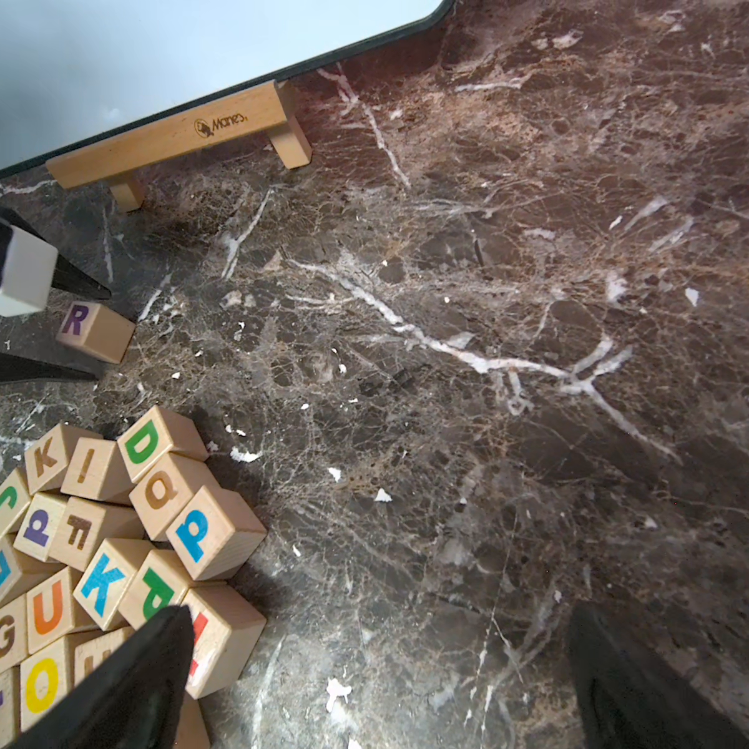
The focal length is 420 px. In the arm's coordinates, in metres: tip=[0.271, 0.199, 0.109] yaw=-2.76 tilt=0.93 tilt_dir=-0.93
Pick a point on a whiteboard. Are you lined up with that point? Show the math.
Whiteboard: at (10, 82)
Where the gripper would land if it went straight down: (447, 607)
Offset right in the image ≈ -0.260 m
Offset up in the image ≈ 0.295 m
Image right, in the arm's axes = (cos(yaw), sin(yaw)) = (cos(-2.76), sin(-2.76)) = (-0.928, -0.372)
Image up, in the arm's axes = (-sin(yaw), cos(yaw)) = (0.372, -0.928)
Move = offset right · image right + offset up · image up = -0.260 · (-0.928, -0.372) + 0.295 · (0.372, -0.928) = (0.351, -0.177) m
Goal = tip + move = (0.271, 0.199) + (0.351, -0.177) = (0.622, 0.022) m
Length of the move = √(0.351² + (-0.177)²) = 0.393 m
Lined up (within 0.02 m)? 0.393 ≥ 0.02, so no
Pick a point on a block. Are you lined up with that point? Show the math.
Block: at (160, 432)
Where the gripper would land if it went straight down: (447, 607)
Offset right in the image ≈ -0.143 m
Offset up in the image ≈ 0.076 m
Image right, in the arm's axes = (cos(yaw), sin(yaw)) = (cos(-2.76), sin(-2.76)) = (-0.928, -0.372)
Image up, in the arm's axes = (-sin(yaw), cos(yaw)) = (0.372, -0.928)
Move = offset right · image right + offset up · image up = -0.143 · (-0.928, -0.372) + 0.076 · (0.372, -0.928) = (0.161, -0.017) m
Goal = tip + move = (0.271, 0.199) + (0.161, -0.017) = (0.432, 0.182) m
Length of the move = √(0.161² + (-0.017)²) = 0.162 m
Lined up (within 0.02 m)? 0.162 ≥ 0.02, so no
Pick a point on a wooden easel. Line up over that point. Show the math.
Wooden easel: at (260, 107)
Where the gripper would land if it went straight down: (447, 607)
Offset right in the image ≈ -0.086 m
Offset up in the image ≈ 0.250 m
Image right, in the arm's axes = (cos(yaw), sin(yaw)) = (cos(-2.76), sin(-2.76)) = (-0.928, -0.372)
Image up, in the arm's axes = (-sin(yaw), cos(yaw)) = (0.372, -0.928)
Move = offset right · image right + offset up · image up = -0.086 · (-0.928, -0.372) + 0.250 · (0.372, -0.928) = (0.173, -0.200) m
Goal = tip + move = (0.271, 0.199) + (0.173, -0.200) = (0.444, -0.001) m
Length of the move = √(0.173² + (-0.200)²) = 0.264 m
Lined up before moving (within 0.02 m)? 0.264 ≥ 0.02, so no
